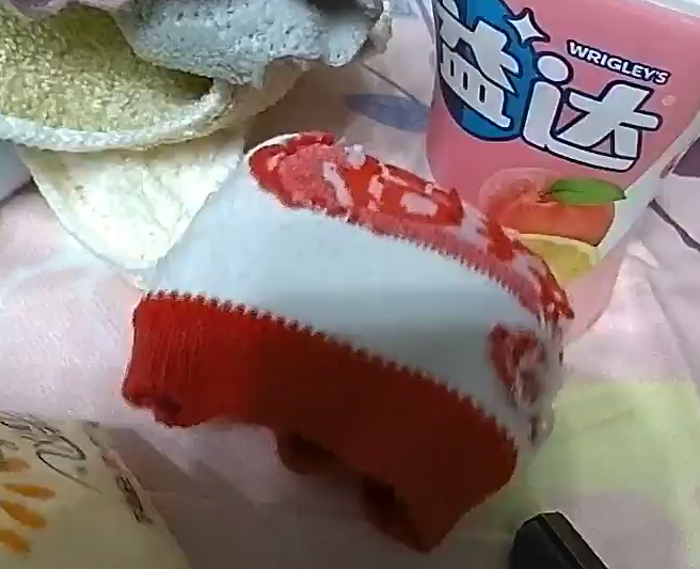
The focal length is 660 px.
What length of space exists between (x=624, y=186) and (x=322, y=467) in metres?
0.073

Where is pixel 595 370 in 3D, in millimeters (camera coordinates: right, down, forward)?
(56, 18, 140)

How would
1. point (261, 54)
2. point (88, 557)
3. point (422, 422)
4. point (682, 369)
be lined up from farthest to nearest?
point (682, 369) > point (261, 54) > point (422, 422) > point (88, 557)

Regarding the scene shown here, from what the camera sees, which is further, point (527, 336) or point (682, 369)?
point (682, 369)

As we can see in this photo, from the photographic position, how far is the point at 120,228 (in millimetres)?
125

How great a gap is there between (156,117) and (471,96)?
6.0 centimetres

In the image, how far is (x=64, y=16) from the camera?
0.110 meters

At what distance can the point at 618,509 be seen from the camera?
118 millimetres

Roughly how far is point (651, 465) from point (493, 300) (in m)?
0.062

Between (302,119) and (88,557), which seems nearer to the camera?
(88,557)

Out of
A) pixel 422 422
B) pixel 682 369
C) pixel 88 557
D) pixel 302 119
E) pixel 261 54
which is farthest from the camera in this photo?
pixel 302 119

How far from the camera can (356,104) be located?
0.635 ft

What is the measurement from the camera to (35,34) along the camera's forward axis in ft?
0.353

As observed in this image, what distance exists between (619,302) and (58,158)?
0.133 m

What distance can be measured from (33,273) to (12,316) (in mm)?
12

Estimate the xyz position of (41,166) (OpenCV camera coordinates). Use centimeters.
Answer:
(-6.1, -2.5, 12.0)

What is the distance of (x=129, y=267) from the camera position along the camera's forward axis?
0.125 metres

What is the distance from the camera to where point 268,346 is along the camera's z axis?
9.7cm

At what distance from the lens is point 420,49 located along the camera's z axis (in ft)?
0.735

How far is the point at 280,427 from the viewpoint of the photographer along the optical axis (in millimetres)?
99

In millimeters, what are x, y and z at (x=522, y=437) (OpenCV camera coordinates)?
(27, 23, 96)

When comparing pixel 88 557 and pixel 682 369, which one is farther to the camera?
pixel 682 369
